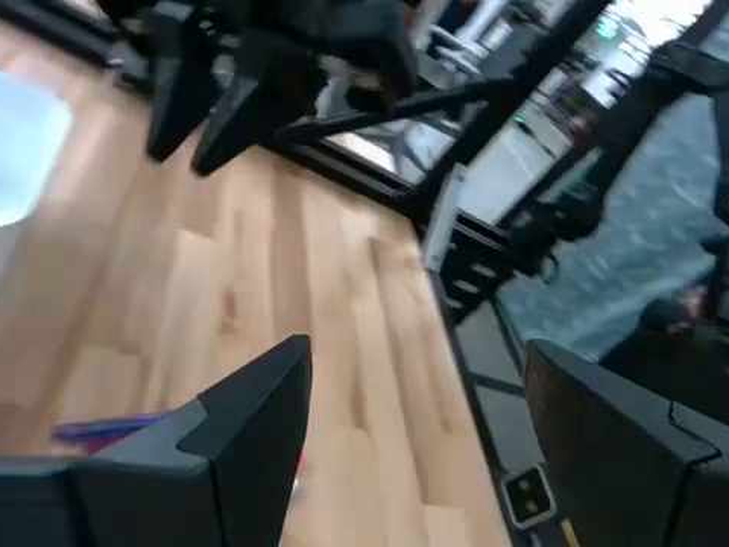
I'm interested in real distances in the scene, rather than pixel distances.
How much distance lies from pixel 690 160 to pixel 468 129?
184.7cm

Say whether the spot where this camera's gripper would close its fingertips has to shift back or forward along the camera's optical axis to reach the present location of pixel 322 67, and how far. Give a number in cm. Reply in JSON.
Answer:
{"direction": "forward", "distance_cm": 15.2}

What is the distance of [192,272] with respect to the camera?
0.42 metres

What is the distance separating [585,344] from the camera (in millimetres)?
2260

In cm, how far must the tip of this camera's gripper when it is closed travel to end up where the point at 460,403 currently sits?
42.7

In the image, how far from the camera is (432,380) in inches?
19.98

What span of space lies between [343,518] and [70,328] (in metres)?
0.22

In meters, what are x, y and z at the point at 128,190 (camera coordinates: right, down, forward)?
(-0.208, -0.073, 0.441)

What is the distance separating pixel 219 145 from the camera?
0.854ft

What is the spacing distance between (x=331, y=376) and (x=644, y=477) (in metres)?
0.38

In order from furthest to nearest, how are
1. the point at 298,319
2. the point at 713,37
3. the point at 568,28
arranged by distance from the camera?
1. the point at 713,37
2. the point at 568,28
3. the point at 298,319

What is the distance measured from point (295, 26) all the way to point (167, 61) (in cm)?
7.3

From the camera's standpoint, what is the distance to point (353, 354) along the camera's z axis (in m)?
0.47

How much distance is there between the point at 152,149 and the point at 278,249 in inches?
9.67

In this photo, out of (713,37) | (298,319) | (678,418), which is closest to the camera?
(678,418)

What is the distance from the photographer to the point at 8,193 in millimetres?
351

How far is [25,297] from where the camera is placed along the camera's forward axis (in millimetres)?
322

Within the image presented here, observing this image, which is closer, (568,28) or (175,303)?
(175,303)

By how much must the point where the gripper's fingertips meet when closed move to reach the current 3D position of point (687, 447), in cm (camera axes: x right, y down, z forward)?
(2.7, 0.2, -4.8)

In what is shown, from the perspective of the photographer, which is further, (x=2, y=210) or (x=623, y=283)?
(x=623, y=283)

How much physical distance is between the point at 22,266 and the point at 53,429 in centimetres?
12.0

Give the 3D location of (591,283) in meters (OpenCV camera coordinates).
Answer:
(1.077, 0.047, 2.285)

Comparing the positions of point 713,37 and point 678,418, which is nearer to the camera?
point 678,418

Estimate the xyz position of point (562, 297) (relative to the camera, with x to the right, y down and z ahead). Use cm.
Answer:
(98.9, 11.8, 241.2)

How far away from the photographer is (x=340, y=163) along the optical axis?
0.69 m

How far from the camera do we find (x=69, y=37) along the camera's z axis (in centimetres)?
52.3

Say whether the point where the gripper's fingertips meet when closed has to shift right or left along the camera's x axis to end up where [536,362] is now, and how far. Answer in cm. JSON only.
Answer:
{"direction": "right", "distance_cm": 2.1}
